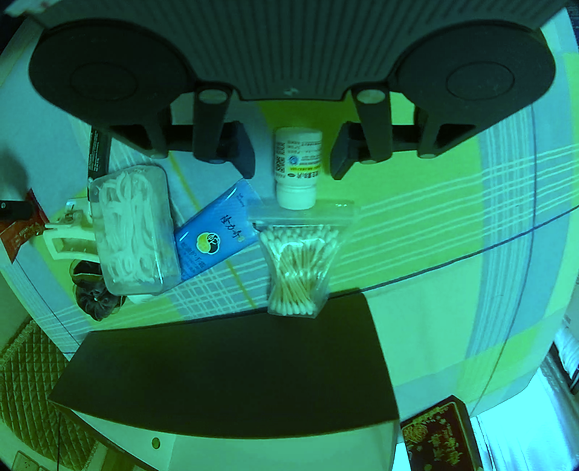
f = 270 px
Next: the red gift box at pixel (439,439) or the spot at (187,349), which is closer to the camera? The spot at (187,349) is in front.
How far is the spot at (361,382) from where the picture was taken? It's roughly 14.4 cm from the lens.
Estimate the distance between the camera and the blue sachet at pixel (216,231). I'd say 18.9 cm.
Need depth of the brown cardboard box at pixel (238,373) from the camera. I'd estimate 17.3 cm.
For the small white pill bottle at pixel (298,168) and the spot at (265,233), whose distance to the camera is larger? The spot at (265,233).
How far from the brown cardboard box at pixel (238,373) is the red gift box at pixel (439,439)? That's roughly 34.0 cm.
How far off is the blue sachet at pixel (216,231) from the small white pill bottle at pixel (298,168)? That's roughly 7.9 cm.
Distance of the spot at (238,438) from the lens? Around 12.6 cm.
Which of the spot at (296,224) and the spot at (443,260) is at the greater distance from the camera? The spot at (443,260) is further.
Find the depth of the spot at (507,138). It's roughly 15.5 cm from the lens.
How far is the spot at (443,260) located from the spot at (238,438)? My estimate is 20.8 cm.
